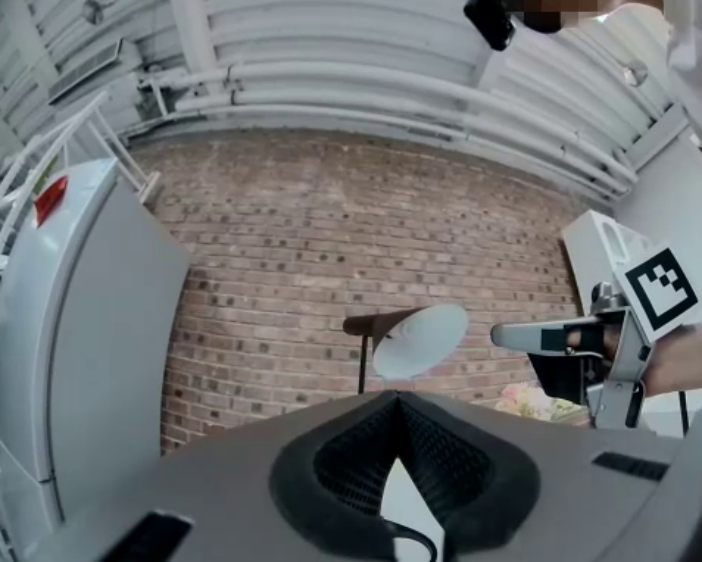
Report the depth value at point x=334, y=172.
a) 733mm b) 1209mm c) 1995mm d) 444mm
b

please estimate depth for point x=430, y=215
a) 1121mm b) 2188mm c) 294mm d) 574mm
a

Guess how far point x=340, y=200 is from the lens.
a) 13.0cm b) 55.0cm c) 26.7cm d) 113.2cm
d

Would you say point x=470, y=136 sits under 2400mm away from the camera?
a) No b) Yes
b

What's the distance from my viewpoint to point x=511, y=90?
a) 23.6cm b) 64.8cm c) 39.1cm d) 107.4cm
d

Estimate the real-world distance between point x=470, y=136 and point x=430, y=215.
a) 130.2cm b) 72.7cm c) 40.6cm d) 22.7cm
b

